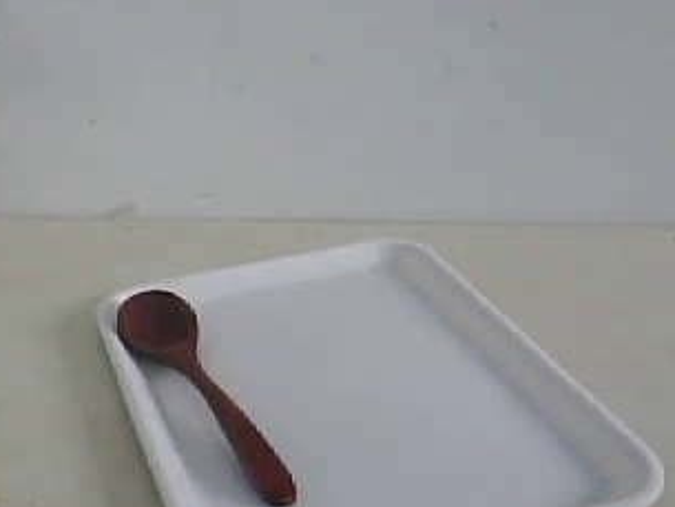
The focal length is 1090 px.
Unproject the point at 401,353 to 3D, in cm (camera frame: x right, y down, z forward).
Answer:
(3.2, 5.0, 55.3)

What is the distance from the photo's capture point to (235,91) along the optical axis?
668 millimetres

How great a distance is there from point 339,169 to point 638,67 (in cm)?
18.2

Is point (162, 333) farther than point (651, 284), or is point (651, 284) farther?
point (651, 284)

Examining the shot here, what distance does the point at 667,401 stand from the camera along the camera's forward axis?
515 mm

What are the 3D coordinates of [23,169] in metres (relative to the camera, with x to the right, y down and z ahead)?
(-0.206, -0.055, 0.707)

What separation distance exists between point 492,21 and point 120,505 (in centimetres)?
35.0

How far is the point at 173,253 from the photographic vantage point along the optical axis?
26.23 inches

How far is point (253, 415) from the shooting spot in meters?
0.504

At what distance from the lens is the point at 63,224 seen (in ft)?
2.321

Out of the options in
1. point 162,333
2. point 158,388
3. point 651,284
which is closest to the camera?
point 158,388

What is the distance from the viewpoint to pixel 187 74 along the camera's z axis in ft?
2.184

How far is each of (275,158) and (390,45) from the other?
0.332 ft

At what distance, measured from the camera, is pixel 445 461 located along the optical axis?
0.473 meters

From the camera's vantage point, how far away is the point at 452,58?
0.647 metres

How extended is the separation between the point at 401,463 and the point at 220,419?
8.4 centimetres

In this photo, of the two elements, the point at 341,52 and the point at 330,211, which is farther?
the point at 330,211

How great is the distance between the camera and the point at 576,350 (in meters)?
0.556

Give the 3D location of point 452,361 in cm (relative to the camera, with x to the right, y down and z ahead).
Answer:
(5.7, 5.4, 54.5)

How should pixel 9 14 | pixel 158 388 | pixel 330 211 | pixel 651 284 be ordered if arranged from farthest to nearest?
1. pixel 330 211
2. pixel 9 14
3. pixel 651 284
4. pixel 158 388

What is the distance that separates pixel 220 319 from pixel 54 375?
0.095 metres

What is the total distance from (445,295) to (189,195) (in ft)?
0.652
